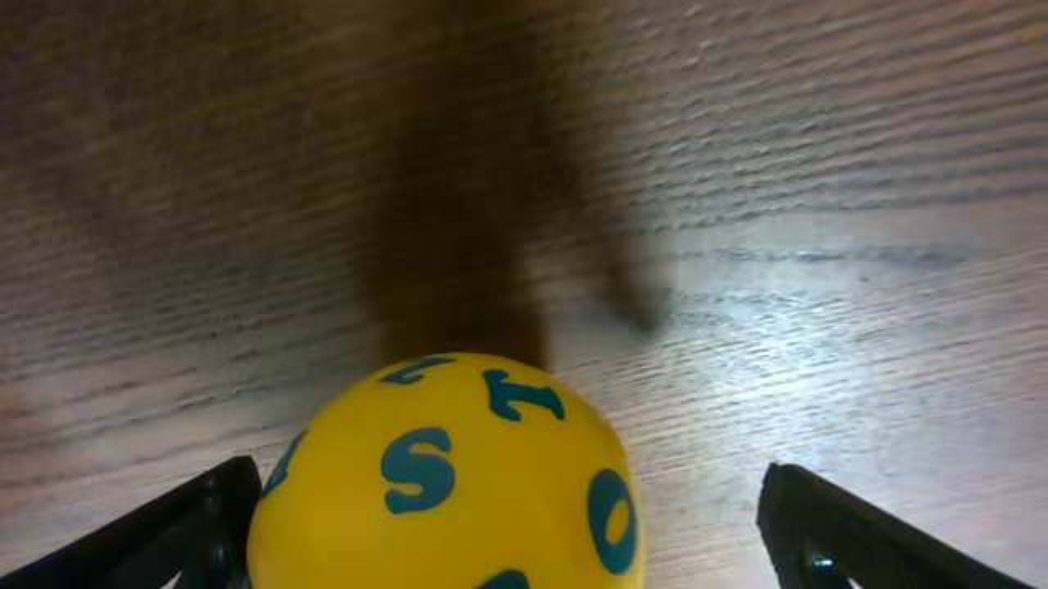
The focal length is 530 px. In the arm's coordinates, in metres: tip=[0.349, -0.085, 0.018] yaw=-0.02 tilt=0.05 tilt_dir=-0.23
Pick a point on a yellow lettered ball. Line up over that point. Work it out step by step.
Yellow lettered ball: pixel (449, 485)
Spot straight below the gripper: (513, 394)
Gap right in the image ≈ -0.009 m
Gap up in the image ≈ 0.021 m, after correcting for the viewing angle (in raw pixels, the point is below the landing spot)
Image right, in the arm's axes = (cos(yaw), sin(yaw)) = (cos(-0.02), sin(-0.02)) = (1.000, -0.020)
Image up, in the arm's axes = (-sin(yaw), cos(yaw)) = (0.020, 1.000)
Move = gap right × image right + gap up × image up = -0.009 × (1.000, -0.020) + 0.021 × (0.020, 1.000) = (-0.009, 0.021) m
Goal = tip + move = (0.349, -0.085) + (-0.009, 0.021) = (0.340, -0.064) m
Length of the move = √((-0.009)² + 0.021²) = 0.023 m
Already lined up (within 0.02 m)? 0.023 ≥ 0.02, so no
